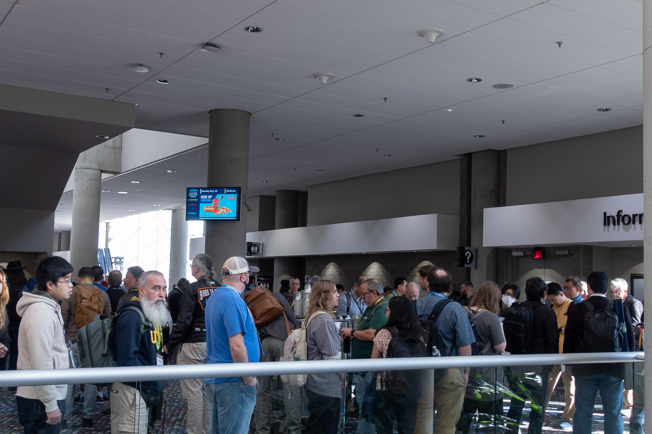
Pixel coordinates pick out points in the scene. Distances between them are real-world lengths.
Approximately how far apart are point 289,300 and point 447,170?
277 inches

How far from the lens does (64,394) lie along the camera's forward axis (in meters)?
3.21

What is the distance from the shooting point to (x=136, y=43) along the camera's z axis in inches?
353

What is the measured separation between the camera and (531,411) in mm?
4747

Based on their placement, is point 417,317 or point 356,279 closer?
point 417,317

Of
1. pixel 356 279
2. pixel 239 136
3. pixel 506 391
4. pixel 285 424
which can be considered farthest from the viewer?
pixel 356 279

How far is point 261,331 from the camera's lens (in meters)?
6.91

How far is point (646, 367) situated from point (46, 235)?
13.3m

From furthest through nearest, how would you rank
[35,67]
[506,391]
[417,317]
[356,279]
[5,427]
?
[356,279] → [35,67] → [417,317] → [506,391] → [5,427]

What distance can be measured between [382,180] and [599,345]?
1300cm

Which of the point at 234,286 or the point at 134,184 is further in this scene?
the point at 134,184

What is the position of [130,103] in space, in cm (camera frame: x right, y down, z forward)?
(-314, -182, 1189)

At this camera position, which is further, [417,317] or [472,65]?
[472,65]

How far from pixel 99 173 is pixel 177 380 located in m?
16.9

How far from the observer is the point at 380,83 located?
421 inches

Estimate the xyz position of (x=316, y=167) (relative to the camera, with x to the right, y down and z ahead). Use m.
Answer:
(-0.24, -1.22, 18.59)

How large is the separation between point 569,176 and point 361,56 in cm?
641

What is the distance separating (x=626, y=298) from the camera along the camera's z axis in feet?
25.4

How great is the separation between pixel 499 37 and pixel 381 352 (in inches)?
181

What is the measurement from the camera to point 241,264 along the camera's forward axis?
5.07 m

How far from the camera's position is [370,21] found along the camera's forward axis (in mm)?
8194

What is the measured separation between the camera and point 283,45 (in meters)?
9.03

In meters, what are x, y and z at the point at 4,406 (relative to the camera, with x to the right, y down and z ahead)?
(-1.37, 0.81, 3.11)
